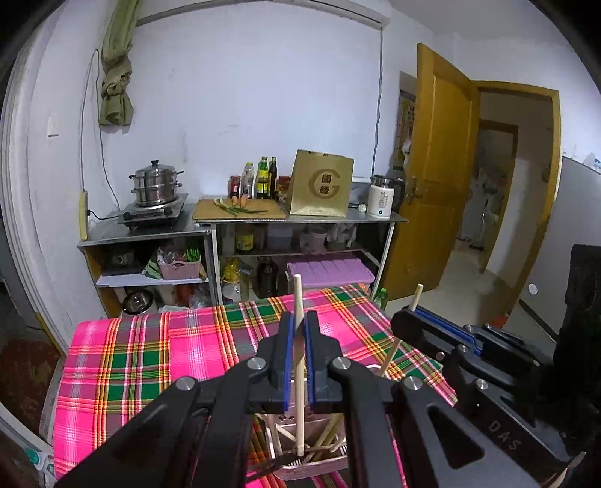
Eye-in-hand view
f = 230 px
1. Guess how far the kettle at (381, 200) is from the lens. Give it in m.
1.19
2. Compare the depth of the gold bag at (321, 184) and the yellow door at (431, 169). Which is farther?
yellow door
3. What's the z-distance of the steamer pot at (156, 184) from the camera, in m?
0.93
